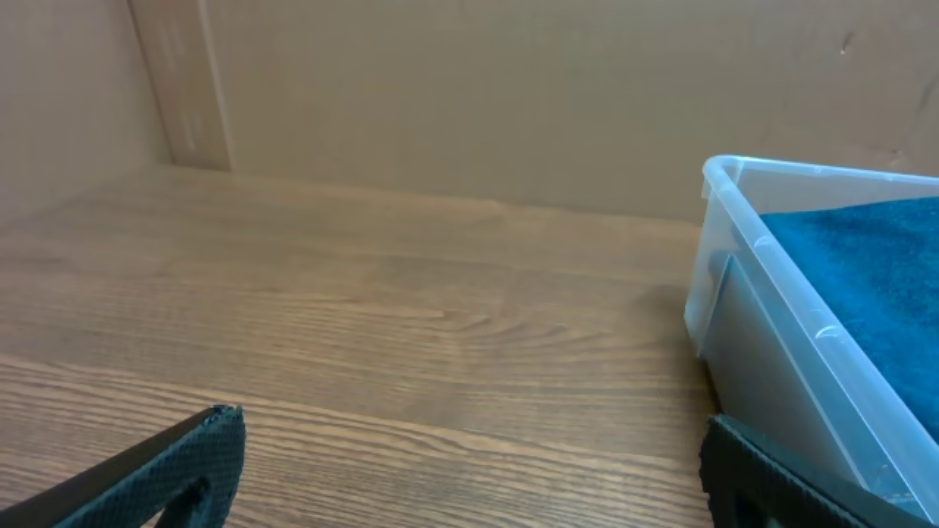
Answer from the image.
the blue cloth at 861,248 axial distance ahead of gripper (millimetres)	191
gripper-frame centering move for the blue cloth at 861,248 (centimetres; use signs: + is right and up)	[23.7, -4.4]
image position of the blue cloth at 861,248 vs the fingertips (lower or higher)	higher
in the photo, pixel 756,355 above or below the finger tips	above
